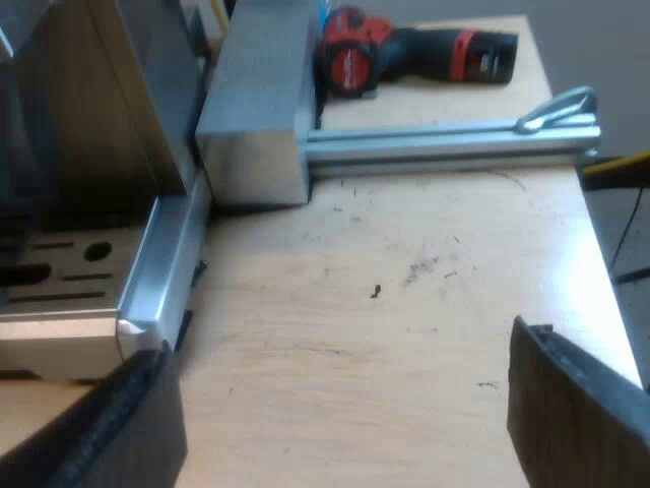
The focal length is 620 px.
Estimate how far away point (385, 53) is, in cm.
62.3
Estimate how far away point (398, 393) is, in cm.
39.0
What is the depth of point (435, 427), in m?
0.371
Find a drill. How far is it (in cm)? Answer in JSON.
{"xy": [364, 51], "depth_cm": 60.3}
